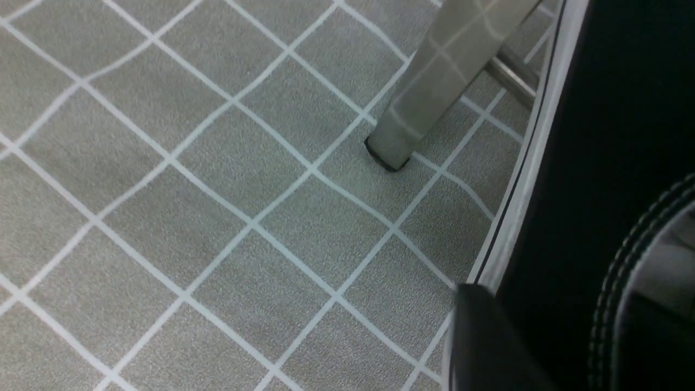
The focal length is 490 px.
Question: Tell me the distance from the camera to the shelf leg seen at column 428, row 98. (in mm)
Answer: 184 millimeters

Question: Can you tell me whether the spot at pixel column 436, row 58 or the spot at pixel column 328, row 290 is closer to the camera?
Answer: the spot at pixel column 436, row 58

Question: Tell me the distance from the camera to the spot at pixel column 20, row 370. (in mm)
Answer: 180 millimeters

